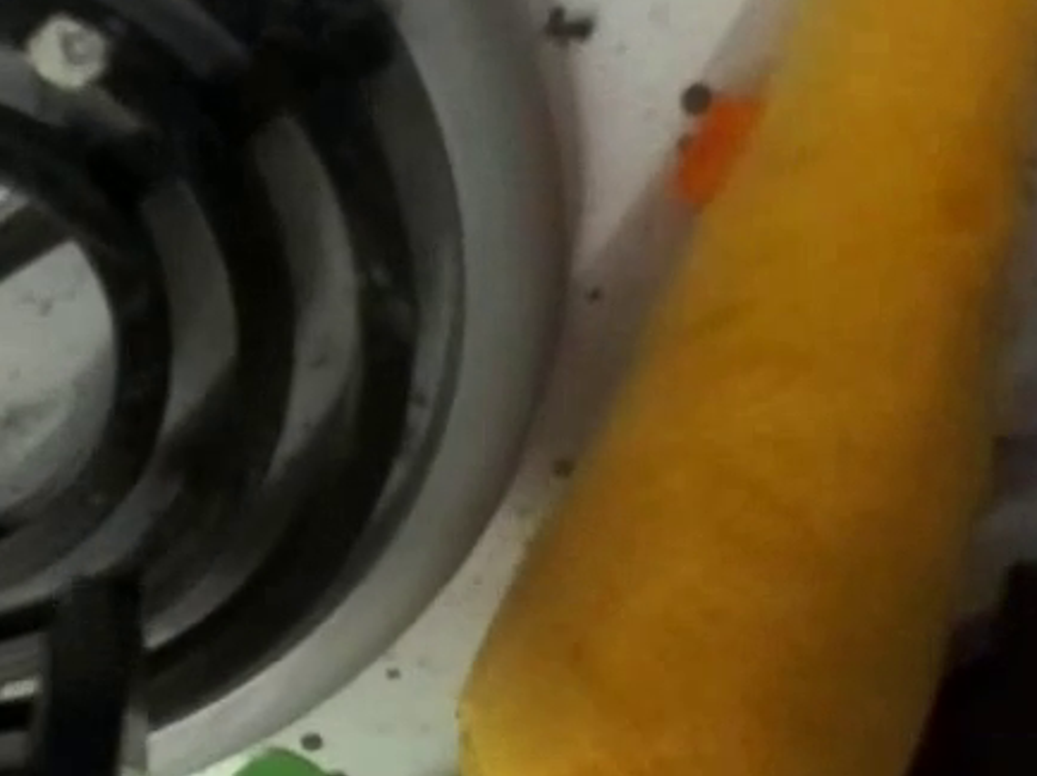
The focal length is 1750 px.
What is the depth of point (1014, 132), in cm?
15.7
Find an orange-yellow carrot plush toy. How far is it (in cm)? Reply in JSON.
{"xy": [784, 404], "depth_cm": 15.8}
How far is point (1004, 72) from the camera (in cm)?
15.5
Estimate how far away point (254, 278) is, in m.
0.168
